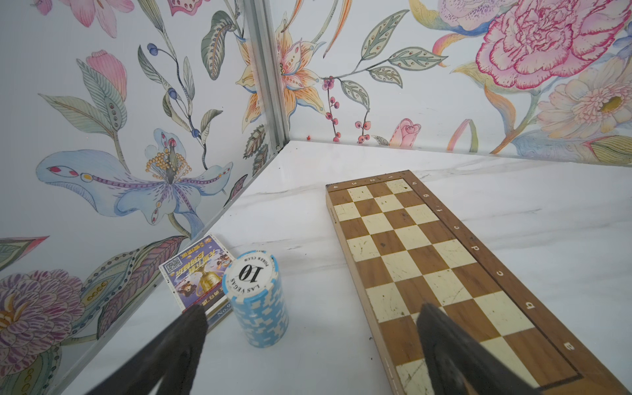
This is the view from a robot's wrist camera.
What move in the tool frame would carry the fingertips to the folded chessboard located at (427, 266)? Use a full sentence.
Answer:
The gripper should go 98 mm right, 51 mm down and 80 mm forward.
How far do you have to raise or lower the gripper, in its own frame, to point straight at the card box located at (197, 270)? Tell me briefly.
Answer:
Move 76 mm down.
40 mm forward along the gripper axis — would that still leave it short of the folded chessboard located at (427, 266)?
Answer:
Yep.
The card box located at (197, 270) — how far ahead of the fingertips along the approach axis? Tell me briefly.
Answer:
Still 102 mm.
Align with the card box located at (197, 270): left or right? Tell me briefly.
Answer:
From what I can see, left.
